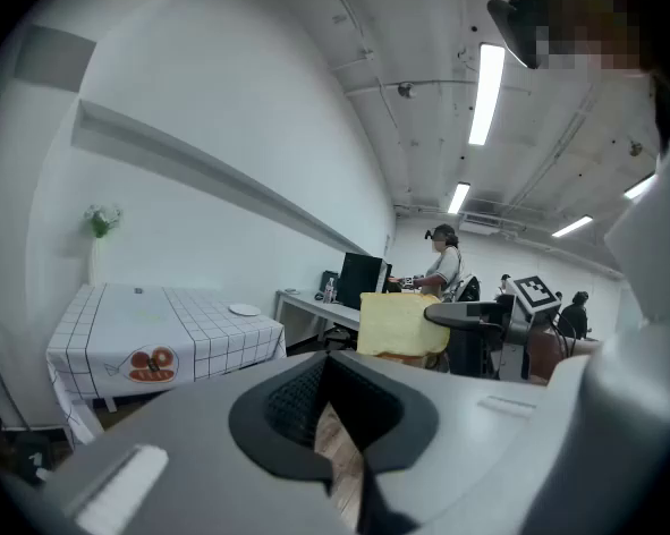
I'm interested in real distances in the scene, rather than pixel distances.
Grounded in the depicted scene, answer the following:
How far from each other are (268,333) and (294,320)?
1.14 meters

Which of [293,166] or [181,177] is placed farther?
[293,166]

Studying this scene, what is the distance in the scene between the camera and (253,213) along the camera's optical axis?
109.5cm

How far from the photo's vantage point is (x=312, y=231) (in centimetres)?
173.8

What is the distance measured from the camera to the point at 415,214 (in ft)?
14.84

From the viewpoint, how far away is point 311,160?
4.187 ft

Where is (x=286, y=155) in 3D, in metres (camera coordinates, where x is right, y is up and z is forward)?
(-0.333, 0.779, 1.040)

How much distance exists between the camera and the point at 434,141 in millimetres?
2087

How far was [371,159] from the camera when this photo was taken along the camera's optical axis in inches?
94.60

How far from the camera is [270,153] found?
92.4cm

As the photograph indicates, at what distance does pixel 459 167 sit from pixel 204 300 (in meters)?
3.89

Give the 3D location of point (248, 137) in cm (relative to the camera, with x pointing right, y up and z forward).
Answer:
(-48.0, 73.7, 76.4)

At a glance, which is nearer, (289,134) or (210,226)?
(210,226)

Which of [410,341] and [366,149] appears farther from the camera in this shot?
[366,149]

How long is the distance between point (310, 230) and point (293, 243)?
0.26 meters

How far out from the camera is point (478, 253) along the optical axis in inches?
151.45

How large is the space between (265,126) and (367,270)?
1.28 meters

